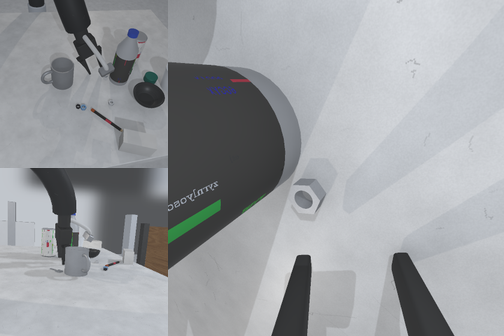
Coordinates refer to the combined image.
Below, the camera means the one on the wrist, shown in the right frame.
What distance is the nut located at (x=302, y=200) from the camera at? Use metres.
Roughly 0.117 m.
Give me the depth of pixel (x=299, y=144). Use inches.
Estimated at 4.2 in.
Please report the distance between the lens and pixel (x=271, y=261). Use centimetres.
Maybe 15.0 cm.
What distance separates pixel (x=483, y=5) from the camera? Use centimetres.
6.9 cm.
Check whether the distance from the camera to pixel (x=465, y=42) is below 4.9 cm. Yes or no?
No.
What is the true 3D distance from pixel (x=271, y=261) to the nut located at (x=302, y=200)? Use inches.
About 2.5 in apart.
